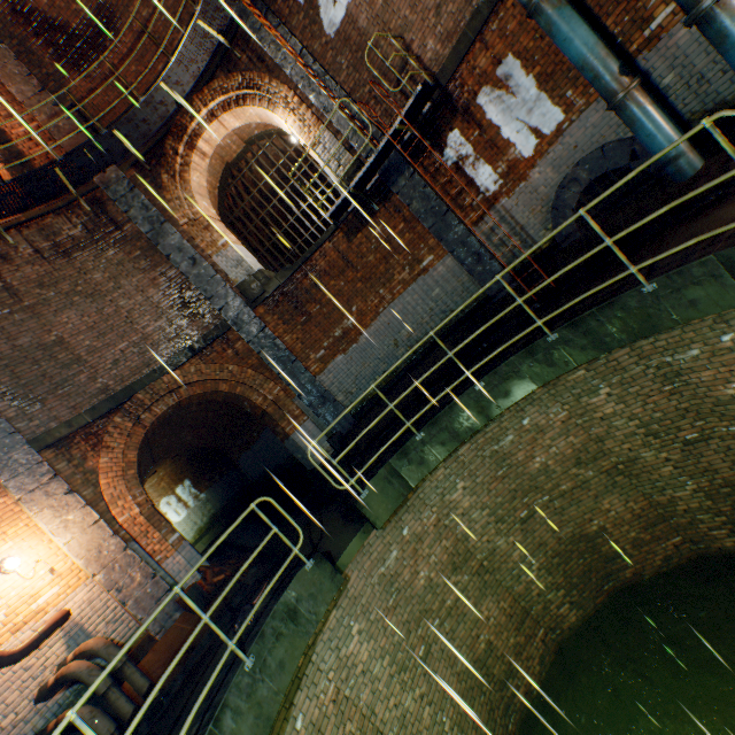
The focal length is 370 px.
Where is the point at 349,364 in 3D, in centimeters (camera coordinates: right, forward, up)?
(-49, 1020, 8)

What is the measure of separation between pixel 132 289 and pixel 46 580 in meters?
6.46

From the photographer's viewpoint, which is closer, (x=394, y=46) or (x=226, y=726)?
(x=226, y=726)

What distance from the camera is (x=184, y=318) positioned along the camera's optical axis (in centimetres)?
962

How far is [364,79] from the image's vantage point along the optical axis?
841 cm

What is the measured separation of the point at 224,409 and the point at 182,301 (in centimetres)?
470

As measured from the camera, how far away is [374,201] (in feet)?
30.8

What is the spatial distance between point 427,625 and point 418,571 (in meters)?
0.89

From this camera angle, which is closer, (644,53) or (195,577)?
(644,53)

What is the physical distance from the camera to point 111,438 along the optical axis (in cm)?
794

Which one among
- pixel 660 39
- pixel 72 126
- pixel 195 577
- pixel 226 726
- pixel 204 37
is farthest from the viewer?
pixel 72 126

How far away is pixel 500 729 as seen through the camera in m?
6.40

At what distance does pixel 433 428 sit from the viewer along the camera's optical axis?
22.3 feet

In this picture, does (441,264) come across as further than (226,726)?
Yes

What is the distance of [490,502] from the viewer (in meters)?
7.15

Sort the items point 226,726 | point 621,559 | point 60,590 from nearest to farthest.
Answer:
point 226,726 → point 60,590 → point 621,559

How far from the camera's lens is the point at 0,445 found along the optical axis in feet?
22.2

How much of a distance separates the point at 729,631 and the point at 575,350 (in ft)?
21.2

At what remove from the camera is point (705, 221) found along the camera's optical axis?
4.71m

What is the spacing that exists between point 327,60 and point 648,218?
8186mm

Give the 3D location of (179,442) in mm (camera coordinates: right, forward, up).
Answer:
(-8710, 17047, -3489)

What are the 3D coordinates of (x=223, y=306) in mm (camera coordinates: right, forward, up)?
(-3812, 9719, 1625)

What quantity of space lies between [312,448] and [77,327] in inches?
249
